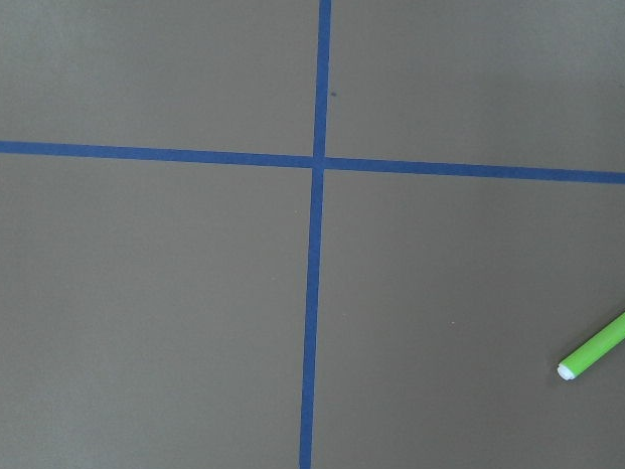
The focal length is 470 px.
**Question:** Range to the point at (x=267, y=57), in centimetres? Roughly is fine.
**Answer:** Depth: 40 centimetres.

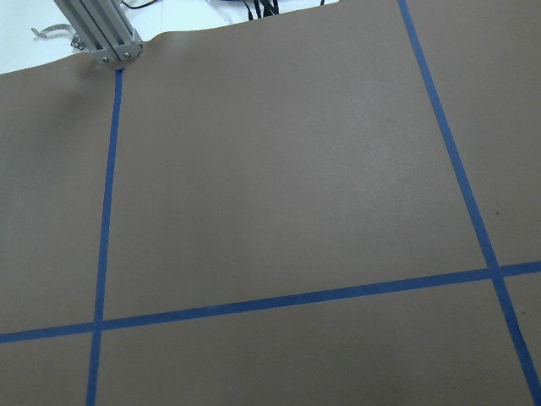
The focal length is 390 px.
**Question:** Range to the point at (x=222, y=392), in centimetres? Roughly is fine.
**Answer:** Depth: 36 centimetres.

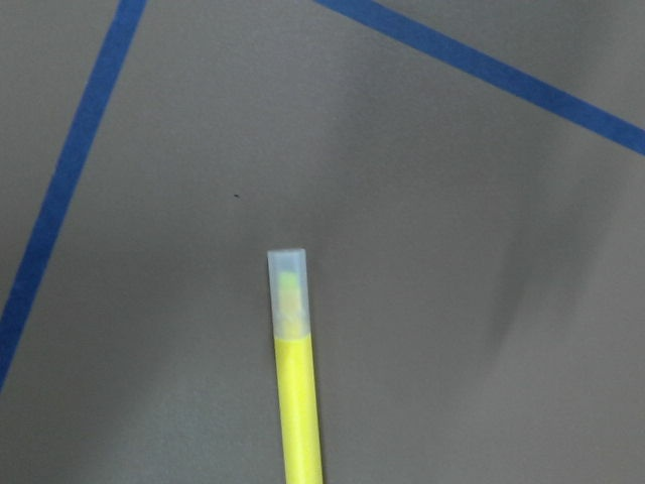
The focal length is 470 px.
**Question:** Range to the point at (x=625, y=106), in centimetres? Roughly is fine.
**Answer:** Depth: 20 centimetres.

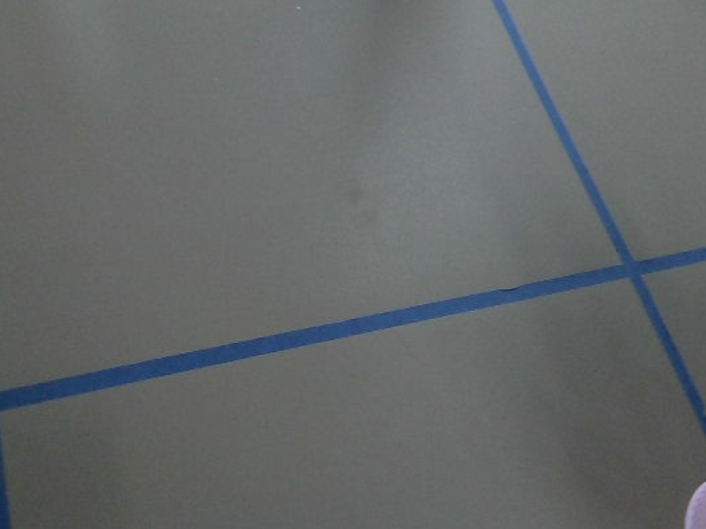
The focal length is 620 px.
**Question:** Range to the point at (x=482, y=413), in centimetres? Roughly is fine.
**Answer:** Depth: 37 centimetres.

